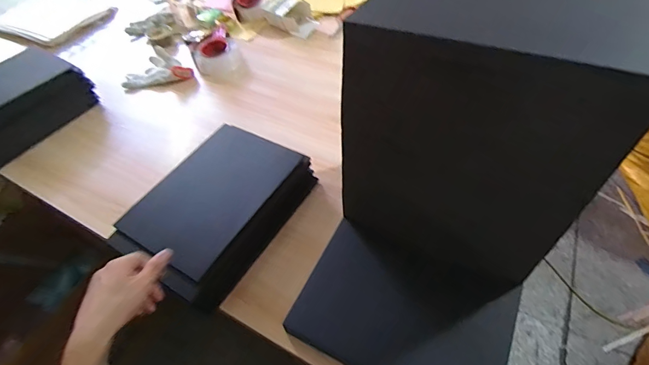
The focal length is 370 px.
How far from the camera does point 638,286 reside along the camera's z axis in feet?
4.47

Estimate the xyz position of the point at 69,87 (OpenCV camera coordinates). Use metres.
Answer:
(-0.638, -0.239, 0.913)

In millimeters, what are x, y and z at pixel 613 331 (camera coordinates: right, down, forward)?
(1008, 522, 1273)

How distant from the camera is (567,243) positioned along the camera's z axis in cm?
147.1

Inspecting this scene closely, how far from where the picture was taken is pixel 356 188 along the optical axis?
1.855 feet

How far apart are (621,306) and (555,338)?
0.978ft

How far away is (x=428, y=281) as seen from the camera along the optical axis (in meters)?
0.53

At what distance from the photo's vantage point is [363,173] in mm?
559

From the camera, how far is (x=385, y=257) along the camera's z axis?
1.807 feet

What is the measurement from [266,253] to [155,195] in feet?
0.75

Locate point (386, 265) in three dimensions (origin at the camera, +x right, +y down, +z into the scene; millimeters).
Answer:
(92, 125, 548)

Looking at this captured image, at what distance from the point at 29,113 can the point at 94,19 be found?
56.1 cm

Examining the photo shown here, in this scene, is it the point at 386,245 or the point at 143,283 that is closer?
the point at 143,283

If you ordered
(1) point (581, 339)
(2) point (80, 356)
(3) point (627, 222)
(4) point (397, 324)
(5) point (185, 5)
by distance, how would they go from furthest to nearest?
(3) point (627, 222) > (1) point (581, 339) > (5) point (185, 5) > (4) point (397, 324) > (2) point (80, 356)

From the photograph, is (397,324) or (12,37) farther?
(12,37)

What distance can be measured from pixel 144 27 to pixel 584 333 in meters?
1.81

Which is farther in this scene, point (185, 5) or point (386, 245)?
point (185, 5)

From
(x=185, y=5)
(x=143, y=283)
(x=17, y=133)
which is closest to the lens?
(x=143, y=283)

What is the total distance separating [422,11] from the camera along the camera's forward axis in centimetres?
42.3

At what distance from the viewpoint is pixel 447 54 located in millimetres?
454

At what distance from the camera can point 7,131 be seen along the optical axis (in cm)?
86.1

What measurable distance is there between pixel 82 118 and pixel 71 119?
23mm

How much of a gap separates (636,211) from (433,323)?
5.076 ft
